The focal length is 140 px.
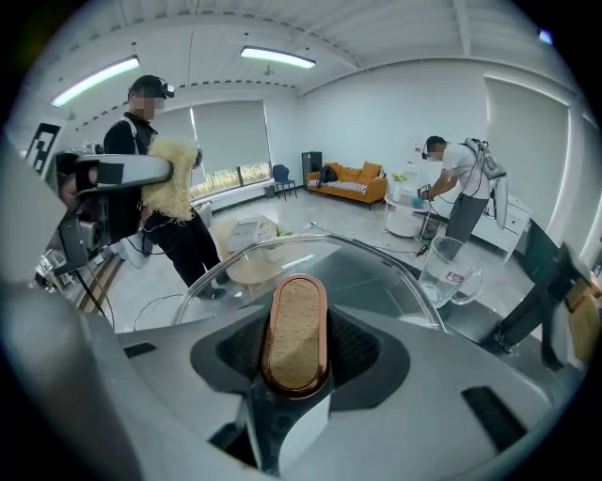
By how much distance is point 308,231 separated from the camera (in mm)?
1930

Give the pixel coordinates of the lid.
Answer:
(377,268)

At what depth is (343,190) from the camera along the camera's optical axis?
8.549 ft

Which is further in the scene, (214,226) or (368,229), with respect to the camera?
(214,226)

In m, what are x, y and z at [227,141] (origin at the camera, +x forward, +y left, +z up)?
(2.708, 1.692, 2.233)

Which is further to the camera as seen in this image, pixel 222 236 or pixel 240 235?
pixel 222 236

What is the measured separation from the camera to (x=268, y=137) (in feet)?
10.205

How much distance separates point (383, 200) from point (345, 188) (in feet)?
2.732

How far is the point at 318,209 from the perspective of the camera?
2563 mm

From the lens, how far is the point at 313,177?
3243 mm

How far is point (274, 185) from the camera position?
3.554 meters

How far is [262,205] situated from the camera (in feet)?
10.231

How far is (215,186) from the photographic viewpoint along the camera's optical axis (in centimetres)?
304.5

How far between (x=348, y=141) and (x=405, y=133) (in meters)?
1.228

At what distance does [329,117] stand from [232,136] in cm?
230.4

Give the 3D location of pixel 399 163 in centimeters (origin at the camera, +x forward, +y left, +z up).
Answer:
(208.2, -177.7, 132.7)

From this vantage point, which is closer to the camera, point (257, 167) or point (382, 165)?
point (382, 165)

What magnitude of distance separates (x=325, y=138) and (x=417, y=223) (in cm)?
288.7
